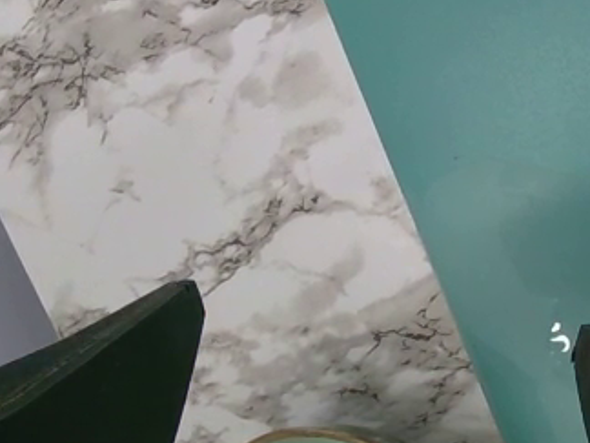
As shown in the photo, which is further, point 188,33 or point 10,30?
point 10,30

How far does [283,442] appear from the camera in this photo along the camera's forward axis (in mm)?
272

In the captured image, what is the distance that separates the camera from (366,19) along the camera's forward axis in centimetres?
29.4

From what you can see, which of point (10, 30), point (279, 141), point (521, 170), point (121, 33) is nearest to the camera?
point (521, 170)

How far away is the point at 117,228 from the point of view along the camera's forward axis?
14.88 inches

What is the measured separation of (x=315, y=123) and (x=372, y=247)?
2.32 inches

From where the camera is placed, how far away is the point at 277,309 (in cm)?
33.7

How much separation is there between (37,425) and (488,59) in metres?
0.224

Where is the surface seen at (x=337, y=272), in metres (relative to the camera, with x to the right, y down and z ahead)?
(0.019, 0.023, 0.318)

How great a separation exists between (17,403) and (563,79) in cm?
22.4

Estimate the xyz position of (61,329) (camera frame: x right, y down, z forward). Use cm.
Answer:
(-12.6, 5.9, 40.9)

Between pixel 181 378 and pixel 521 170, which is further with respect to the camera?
pixel 521 170

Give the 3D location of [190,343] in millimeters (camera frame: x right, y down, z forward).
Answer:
(-22, 26, 158)

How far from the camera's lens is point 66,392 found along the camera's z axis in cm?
10.6

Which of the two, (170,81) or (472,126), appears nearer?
(472,126)

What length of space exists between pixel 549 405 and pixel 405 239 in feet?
0.298

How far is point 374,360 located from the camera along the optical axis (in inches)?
12.41

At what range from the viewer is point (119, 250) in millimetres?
380

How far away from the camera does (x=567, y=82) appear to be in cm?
25.7

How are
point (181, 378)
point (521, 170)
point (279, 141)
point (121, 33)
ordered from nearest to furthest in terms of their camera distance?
1. point (181, 378)
2. point (521, 170)
3. point (279, 141)
4. point (121, 33)

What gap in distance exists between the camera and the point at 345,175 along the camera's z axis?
30.9cm

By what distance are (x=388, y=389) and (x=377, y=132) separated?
0.371ft

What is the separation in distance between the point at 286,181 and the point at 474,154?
88 mm
